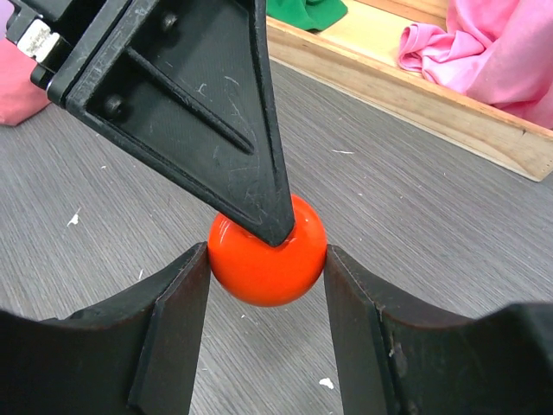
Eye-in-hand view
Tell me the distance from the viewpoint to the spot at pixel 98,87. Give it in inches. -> The spot at pixel 98,87 sits about 3.7 inches away.
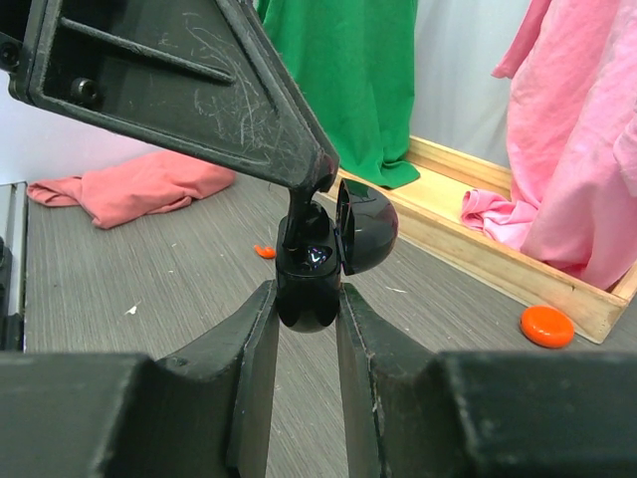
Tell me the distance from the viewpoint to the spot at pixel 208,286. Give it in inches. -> The spot at pixel 208,286 sits about 17.7 inches away.
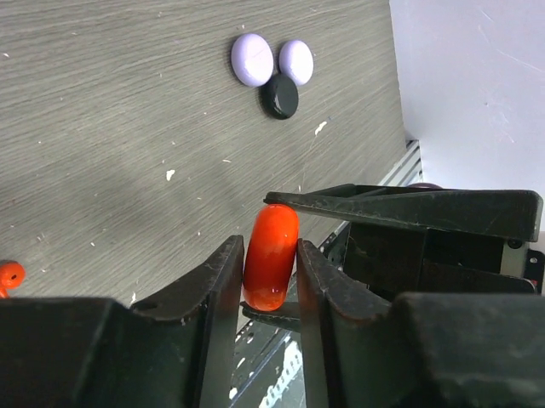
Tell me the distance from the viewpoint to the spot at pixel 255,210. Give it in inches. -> The spot at pixel 255,210 sits about 14.6 inches away.
